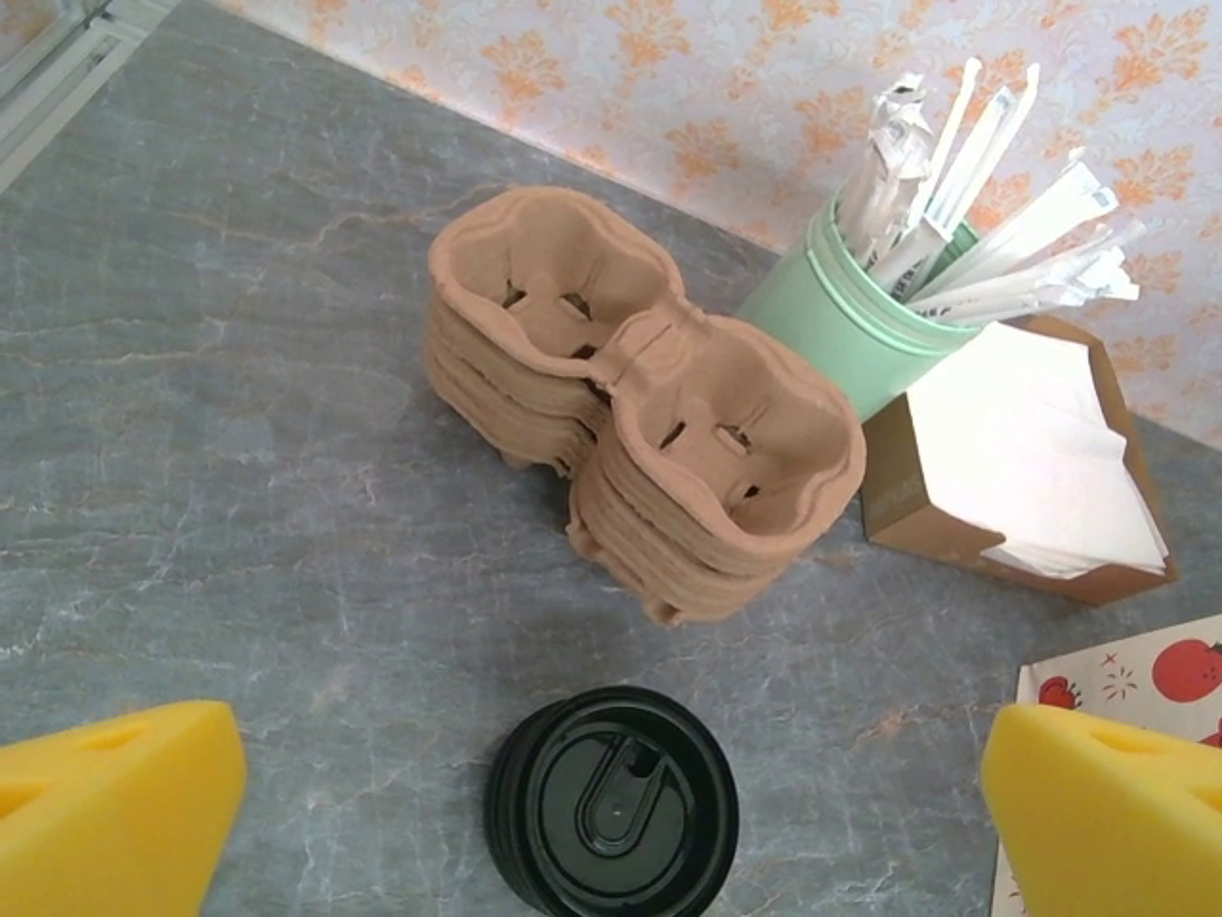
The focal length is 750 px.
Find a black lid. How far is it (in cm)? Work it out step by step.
Location: (613, 801)
Edge pixels: (485, 802), (736, 802)
Apparent size = 736 - 485 = 251 px
Physical size ≈ 10.1 cm
Distance from the camera = focal length * physical size / apparent size = 750 * 10.1 / 251 = 30.2 cm
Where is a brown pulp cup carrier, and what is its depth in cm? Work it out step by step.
Location: (711, 453)
Edge pixels: (441, 232), (799, 551)
Apparent size = sqrt((799 - 441)^2 + (551 - 232)^2) = 480 px
Physical size ≈ 20.8 cm
Distance from the camera = focal length * physical size / apparent size = 750 * 20.8 / 480 = 32.5 cm
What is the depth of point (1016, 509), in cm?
47.5
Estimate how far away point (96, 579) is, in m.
0.320
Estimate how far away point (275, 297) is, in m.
0.414
